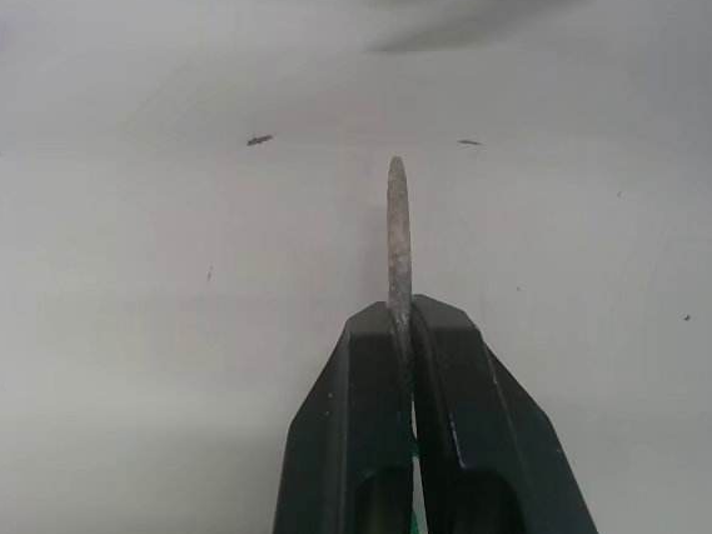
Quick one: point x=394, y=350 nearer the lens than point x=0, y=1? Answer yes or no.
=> Yes
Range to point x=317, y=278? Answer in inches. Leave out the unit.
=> 4.8
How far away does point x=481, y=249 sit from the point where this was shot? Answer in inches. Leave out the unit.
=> 4.9
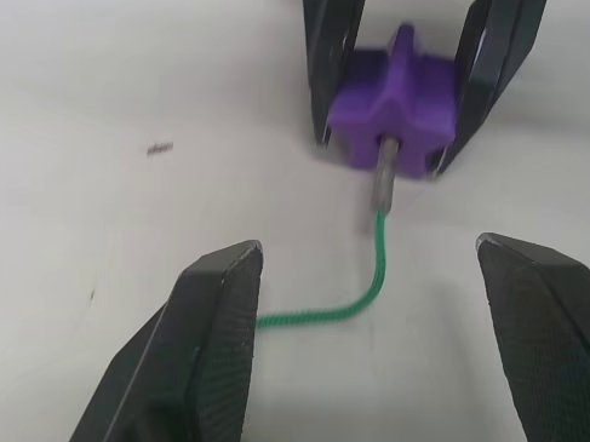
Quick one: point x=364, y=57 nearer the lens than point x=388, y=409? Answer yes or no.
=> No
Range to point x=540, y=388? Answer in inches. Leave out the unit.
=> 2.7
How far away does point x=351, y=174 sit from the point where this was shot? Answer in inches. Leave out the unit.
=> 5.4
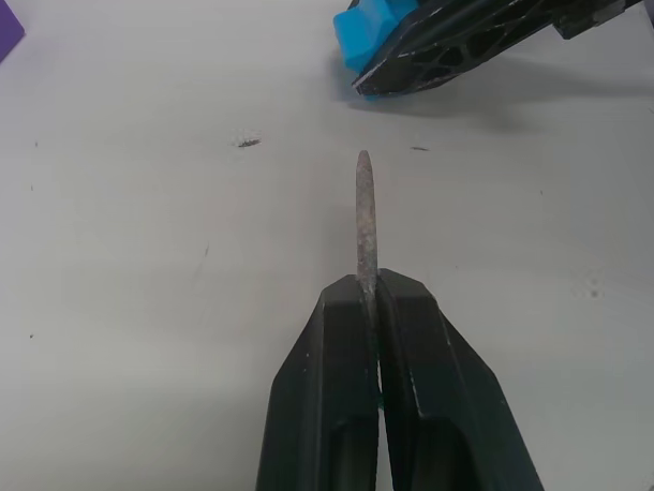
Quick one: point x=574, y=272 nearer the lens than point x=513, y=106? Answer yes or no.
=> Yes
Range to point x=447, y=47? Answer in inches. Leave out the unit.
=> 5.2
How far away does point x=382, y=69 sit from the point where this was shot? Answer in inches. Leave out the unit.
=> 5.5
